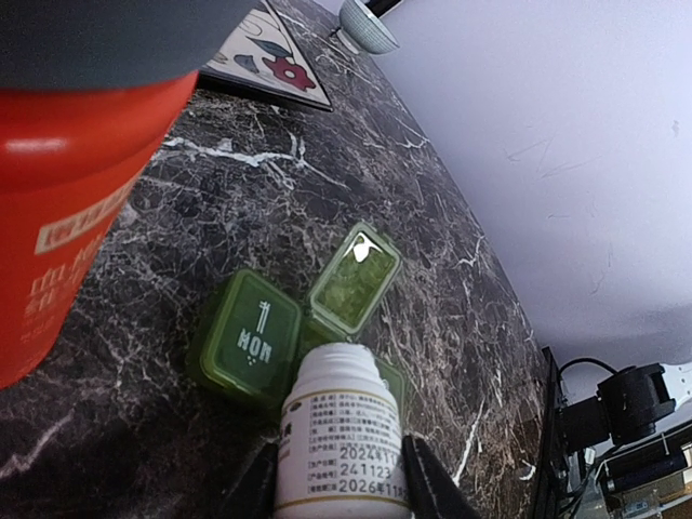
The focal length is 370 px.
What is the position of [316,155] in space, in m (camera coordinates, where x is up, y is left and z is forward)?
(0.072, 0.014, 0.245)

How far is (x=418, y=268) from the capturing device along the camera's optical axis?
0.284 m

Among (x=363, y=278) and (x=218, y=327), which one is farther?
(x=363, y=278)

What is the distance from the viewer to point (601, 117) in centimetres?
46.9

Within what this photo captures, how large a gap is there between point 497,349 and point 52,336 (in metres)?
0.367

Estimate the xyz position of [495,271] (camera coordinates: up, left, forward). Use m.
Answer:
(-0.015, -0.222, 0.488)

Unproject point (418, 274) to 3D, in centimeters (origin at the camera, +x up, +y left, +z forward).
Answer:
(-1.0, -6.2, 27.8)

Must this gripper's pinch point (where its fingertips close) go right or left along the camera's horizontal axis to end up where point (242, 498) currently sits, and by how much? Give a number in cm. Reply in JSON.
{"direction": "left", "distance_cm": 2.2}

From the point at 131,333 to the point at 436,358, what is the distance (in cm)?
19.3

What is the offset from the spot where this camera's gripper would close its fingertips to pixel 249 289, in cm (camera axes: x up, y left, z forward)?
(4.5, 3.0, 2.1)

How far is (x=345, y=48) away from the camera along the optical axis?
19.02 inches

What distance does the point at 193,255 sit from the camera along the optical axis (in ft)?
0.437

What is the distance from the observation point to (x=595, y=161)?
48.9 centimetres

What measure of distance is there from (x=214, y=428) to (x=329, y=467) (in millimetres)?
52

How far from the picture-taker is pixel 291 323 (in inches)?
4.75

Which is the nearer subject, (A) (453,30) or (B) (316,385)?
(B) (316,385)

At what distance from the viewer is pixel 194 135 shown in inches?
6.41

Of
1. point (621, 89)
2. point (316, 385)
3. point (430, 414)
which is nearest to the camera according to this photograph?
point (316, 385)

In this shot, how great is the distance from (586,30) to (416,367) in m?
0.638

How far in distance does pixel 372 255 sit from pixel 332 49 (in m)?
0.386

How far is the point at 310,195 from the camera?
0.710 feet

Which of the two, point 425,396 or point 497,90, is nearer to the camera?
point 425,396

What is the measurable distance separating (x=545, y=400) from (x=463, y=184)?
38.1cm

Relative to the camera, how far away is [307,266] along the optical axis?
0.598 feet

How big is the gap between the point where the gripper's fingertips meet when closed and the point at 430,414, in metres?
0.126

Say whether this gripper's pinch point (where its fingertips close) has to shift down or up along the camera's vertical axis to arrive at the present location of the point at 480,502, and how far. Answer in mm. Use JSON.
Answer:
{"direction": "down", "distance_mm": 104}

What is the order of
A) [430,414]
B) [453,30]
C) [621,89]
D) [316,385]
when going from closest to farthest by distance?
[316,385]
[430,414]
[621,89]
[453,30]
